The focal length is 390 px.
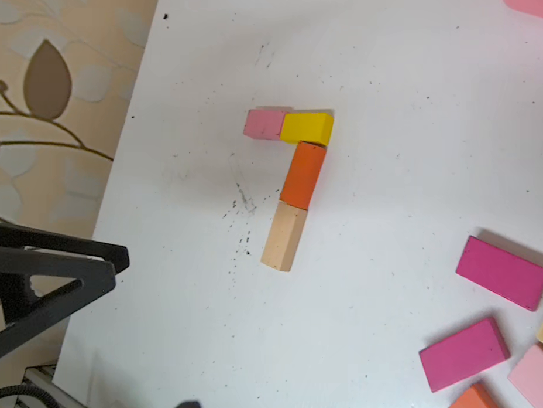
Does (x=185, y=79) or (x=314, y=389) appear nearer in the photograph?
(x=314, y=389)

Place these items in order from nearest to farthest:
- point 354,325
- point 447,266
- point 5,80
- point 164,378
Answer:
point 447,266
point 354,325
point 164,378
point 5,80

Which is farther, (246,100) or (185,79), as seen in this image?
(185,79)

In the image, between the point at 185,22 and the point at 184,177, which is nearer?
the point at 184,177

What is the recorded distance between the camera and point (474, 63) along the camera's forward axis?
0.303 meters

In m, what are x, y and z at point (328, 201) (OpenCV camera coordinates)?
(0.057, -0.003, 0.384)

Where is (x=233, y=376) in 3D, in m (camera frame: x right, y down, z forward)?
(-0.033, 0.159, 0.420)

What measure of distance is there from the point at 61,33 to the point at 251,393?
632mm

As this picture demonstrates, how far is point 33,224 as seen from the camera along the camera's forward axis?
0.761 metres

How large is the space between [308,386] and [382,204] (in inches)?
6.41

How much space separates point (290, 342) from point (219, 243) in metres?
0.151

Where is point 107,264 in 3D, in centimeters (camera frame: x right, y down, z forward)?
(-9.5, 3.5, 28.5)

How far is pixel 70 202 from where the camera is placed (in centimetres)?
79.0

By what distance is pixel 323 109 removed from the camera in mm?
417

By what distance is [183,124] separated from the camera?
0.604 meters

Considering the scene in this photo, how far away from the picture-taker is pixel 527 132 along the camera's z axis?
0.847 feet

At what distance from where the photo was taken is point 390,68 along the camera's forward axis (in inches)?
14.41

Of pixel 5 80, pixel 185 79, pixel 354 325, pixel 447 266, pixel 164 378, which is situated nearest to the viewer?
pixel 447 266

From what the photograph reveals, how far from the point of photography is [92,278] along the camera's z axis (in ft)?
0.924

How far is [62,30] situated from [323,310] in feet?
2.116

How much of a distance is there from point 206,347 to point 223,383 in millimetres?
46

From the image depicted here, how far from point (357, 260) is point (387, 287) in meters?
0.038

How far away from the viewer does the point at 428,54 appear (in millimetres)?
339
